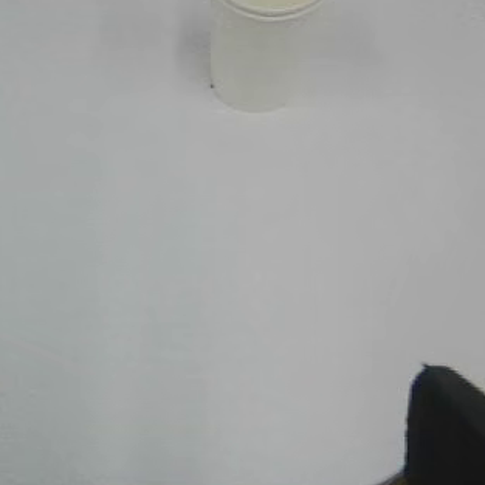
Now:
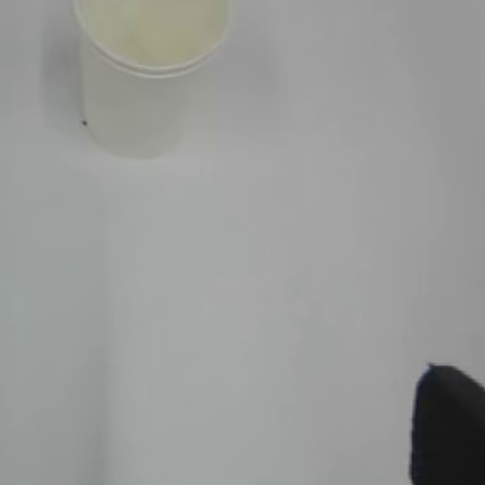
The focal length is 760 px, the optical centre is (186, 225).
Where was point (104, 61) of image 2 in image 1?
[230, 12]
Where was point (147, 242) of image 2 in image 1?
[266, 170]
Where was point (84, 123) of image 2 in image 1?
[211, 86]
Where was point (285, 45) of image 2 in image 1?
[380, 26]
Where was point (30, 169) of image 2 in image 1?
[168, 119]
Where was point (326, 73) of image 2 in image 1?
[417, 46]
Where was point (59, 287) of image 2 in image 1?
[194, 201]
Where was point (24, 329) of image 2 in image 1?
[166, 230]
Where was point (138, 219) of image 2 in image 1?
[257, 154]
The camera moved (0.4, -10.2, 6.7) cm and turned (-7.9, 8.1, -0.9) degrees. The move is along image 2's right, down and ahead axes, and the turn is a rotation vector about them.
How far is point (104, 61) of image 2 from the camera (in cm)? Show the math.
In image 1: (230, 12)
Lens distortion: small
Corrected for the turn = (230, 12) rotated by (7.9, -8.1, 0.9) degrees = (126, -107)
Parallax in y = -107 - 61 = -168 px
Pixels from centre = -107 - 225 = -332 px
Depth = (focal length * move down - pixels from centre * move ahead) / parallax = (760 * (-10.2) - (-332) * 6.7) / (-168) = (-7752 - (-2224.4)) / (-168) = -5527.6 / (-168) = 32.9 cm
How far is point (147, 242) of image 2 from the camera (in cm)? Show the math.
In image 1: (266, 170)
Lens distortion: small
Corrected for the turn = (266, 170) rotated by (7.9, -8.1, 0.9) degrees = (160, 64)
Parallax in y = 64 - 242 = -178 px
Pixels from centre = 64 - 225 = -161 px
Depth = (focal length * move down - pixels from centre * move ahead) / parallax = (760 * (-10.2) - (-161) * 6.7) / (-178) = (-7752 - (-1078.7)) / (-178) = -6673.3 / (-178) = 37.5 cm
